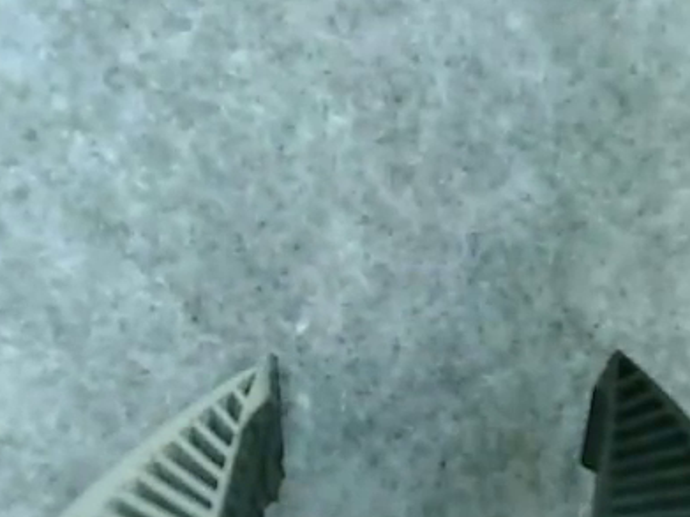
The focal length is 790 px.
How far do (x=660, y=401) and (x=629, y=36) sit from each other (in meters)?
0.063

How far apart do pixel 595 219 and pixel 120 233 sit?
0.084 metres

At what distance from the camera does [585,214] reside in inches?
5.74

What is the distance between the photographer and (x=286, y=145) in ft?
0.456

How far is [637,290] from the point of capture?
0.142 meters

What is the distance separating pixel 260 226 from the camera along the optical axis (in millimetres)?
138

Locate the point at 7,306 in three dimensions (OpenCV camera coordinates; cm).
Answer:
(-4.9, 0.7, 11.8)

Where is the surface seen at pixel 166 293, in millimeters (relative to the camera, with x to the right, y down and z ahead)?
(-28, 6, 125)

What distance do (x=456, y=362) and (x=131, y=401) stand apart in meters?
0.052

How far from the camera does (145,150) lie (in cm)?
13.4

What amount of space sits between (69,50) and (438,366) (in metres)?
0.074

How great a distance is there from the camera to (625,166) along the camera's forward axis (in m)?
0.151

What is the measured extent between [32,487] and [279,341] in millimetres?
43

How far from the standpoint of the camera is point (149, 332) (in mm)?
122

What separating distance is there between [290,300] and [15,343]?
4.3 cm

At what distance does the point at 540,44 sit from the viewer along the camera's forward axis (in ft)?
0.466

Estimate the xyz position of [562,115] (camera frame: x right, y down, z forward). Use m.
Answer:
(0.040, -0.026, 0.146)

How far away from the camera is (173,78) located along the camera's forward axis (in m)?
0.134
